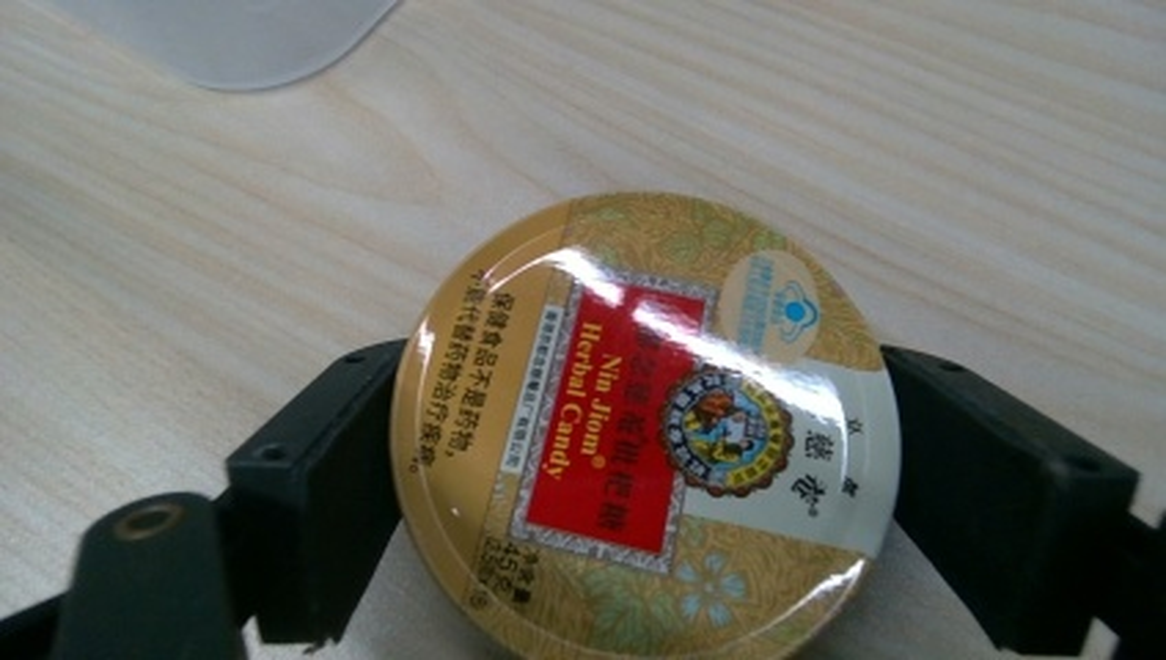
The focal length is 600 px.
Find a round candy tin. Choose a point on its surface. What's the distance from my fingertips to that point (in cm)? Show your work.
Where the fingertips would meet: at (629, 364), depth ≈ 11.2 cm
Round candy tin: at (644, 422), depth ≈ 7.0 cm
Forward = object depth − fingertip depth = 7.0 − 11.2 = -4.2 cm
Right of the fingertips ≈ -0.1 cm
Down from the fingertips ≈ 0.4 cm
Straight-line distance = √(forward² + right² + down²) = √((-4.2)² + (-0.1)² + 0.4²) = 4.2 cm
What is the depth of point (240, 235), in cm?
11.8
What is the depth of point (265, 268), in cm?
11.5
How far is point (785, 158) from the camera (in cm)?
12.5
